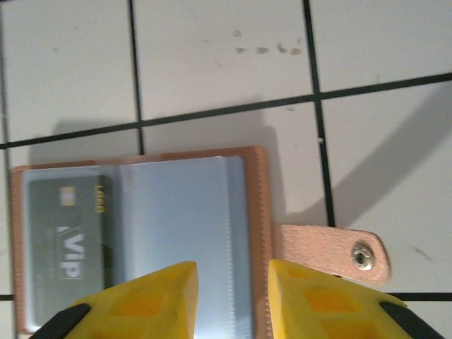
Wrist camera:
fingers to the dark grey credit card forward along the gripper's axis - 0.06m
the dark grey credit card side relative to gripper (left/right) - left
